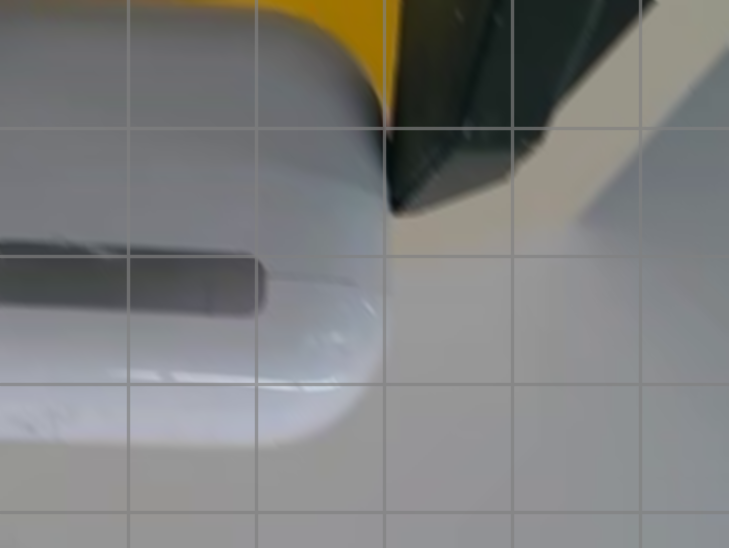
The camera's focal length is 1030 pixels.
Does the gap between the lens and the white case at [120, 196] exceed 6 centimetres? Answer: yep
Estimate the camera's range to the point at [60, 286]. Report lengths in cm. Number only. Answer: 8.4
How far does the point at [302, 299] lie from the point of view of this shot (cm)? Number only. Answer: 8.9
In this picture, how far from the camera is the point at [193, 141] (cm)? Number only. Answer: 9.0
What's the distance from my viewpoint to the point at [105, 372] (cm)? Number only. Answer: 8.5
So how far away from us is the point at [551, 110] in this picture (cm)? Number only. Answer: 7.6
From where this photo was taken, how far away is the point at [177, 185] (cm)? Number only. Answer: 8.9
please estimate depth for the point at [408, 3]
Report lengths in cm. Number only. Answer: 9.0
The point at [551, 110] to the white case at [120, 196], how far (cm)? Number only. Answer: 3.7
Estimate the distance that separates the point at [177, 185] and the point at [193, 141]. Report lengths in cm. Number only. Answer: 0.4
